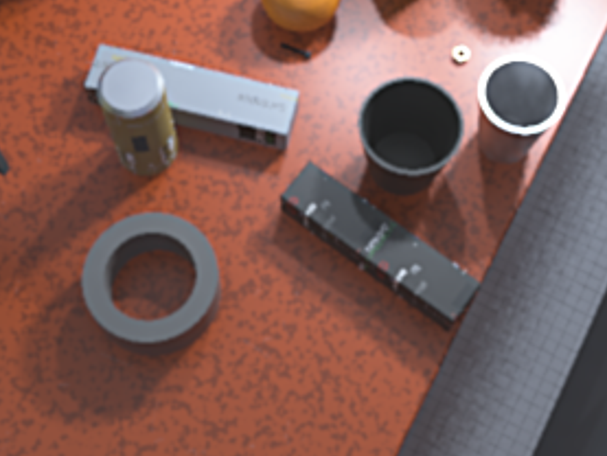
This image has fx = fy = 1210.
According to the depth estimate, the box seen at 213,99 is 1076 millimeters from the camera.
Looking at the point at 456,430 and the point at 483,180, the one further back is the point at 456,430.
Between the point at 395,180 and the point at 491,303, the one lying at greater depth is the point at 491,303.
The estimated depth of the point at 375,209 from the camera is 1041 millimeters.
